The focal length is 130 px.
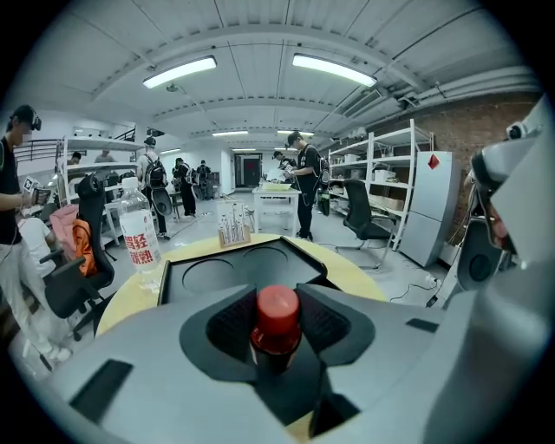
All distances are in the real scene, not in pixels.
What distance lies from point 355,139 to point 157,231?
4834 millimetres

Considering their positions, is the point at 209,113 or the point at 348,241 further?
the point at 209,113

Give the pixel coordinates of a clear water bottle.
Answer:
(140, 237)

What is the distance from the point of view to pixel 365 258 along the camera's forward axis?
155.0cm

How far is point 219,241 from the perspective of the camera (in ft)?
1.280

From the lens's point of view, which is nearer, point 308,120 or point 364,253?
point 364,253

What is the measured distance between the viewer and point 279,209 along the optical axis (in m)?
1.699

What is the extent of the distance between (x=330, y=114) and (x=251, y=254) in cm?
404.1

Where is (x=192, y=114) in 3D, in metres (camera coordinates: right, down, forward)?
(-2.345, -2.961, 2.609)

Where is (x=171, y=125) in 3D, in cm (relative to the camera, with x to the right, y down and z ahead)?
(-331.9, -301.5, 285.9)

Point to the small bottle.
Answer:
(276,311)

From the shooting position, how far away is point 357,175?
2.719 m

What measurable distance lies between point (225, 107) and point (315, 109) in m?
2.188

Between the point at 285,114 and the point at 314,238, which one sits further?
the point at 285,114

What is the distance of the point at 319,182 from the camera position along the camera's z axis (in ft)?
5.540

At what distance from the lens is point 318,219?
3.054 m

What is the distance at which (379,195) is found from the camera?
259.8 cm

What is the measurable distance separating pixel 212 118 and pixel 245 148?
171.1cm

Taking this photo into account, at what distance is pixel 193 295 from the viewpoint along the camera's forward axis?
0.484 feet
